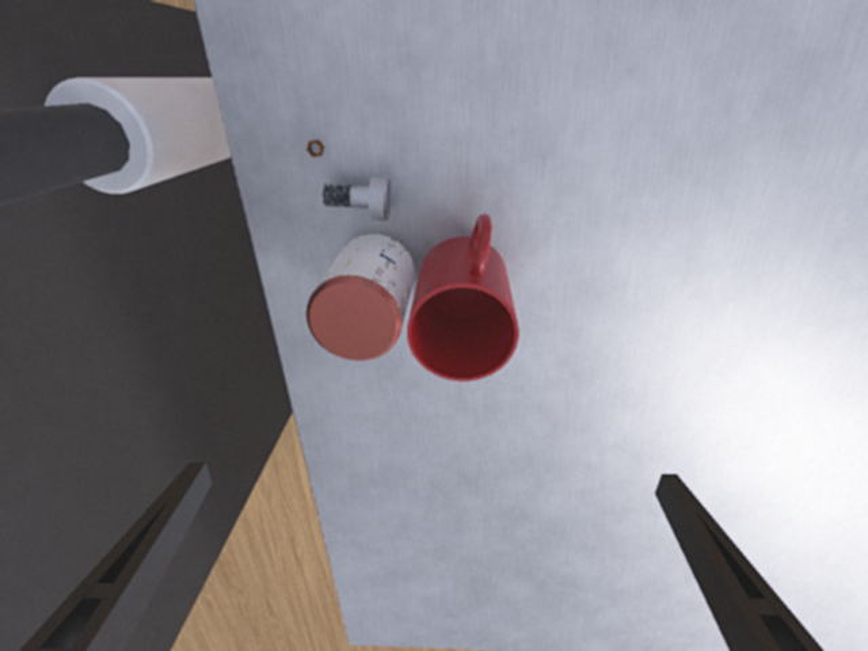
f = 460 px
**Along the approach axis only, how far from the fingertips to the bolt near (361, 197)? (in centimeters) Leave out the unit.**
31.5

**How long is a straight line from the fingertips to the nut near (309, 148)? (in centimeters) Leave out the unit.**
35.9

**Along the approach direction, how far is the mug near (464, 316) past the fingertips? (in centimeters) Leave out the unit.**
33.4

